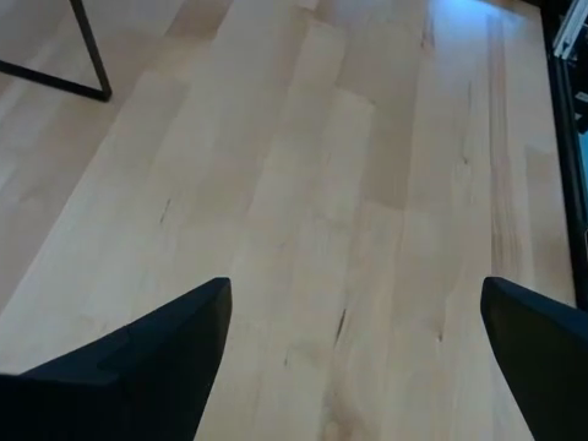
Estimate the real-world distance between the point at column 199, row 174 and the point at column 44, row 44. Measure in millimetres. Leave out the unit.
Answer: 203
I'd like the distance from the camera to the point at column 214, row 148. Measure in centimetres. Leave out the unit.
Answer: 37.3
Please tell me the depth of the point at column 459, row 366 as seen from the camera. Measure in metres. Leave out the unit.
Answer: 0.322
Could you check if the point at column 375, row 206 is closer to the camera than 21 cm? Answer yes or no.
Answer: no
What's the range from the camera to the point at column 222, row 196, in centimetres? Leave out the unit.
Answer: 35.2
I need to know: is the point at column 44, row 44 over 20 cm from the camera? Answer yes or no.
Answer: yes
